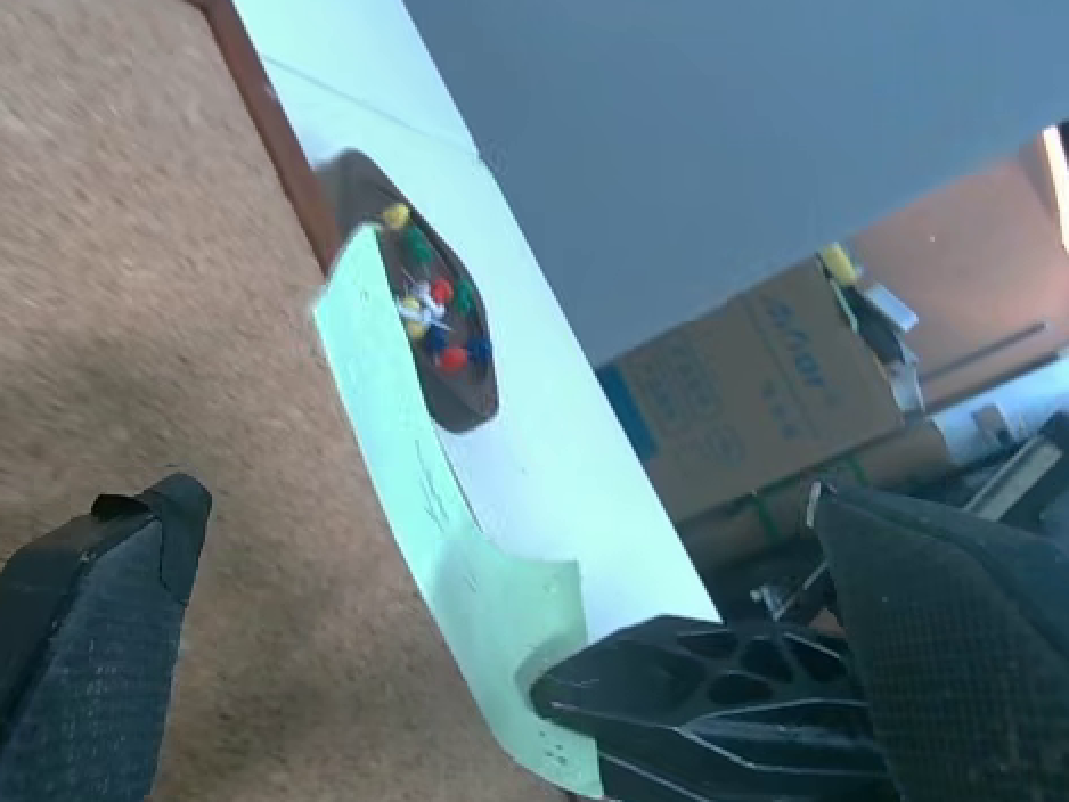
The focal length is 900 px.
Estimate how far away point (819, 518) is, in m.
0.105
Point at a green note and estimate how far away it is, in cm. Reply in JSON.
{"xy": [509, 614], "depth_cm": 12.9}
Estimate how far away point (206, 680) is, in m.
0.143
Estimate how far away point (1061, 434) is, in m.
0.139
